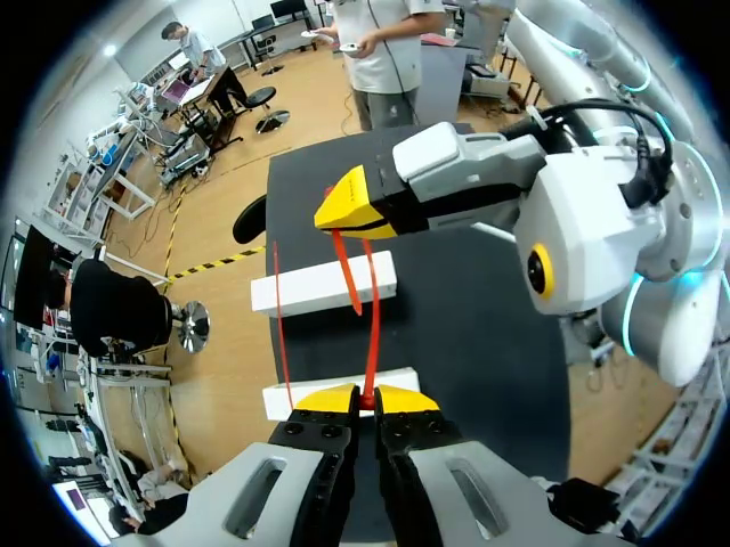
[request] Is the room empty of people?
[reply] No, several people are there.
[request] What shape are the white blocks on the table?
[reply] Long and rectangular
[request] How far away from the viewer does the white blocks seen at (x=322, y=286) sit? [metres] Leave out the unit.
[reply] 0.425
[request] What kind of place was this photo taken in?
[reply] It was taken in a busy robotics lab or workshop with several people in it.
